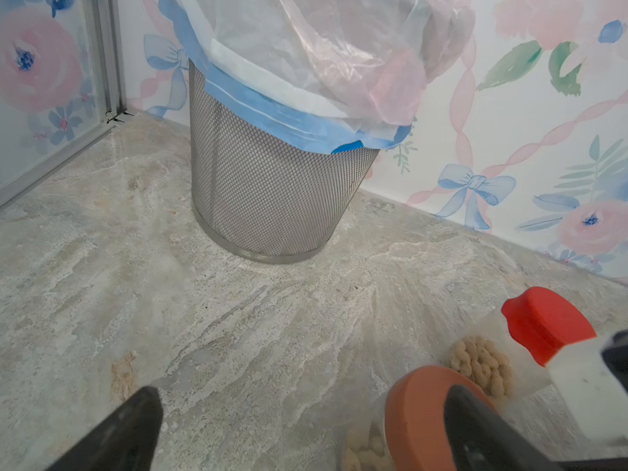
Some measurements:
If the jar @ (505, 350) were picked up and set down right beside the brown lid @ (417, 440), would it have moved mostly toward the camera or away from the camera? Toward the camera.
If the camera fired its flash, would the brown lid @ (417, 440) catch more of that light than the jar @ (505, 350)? Yes.
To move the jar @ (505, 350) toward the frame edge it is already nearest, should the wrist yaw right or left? Left.
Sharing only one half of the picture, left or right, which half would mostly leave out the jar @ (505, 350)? Left.
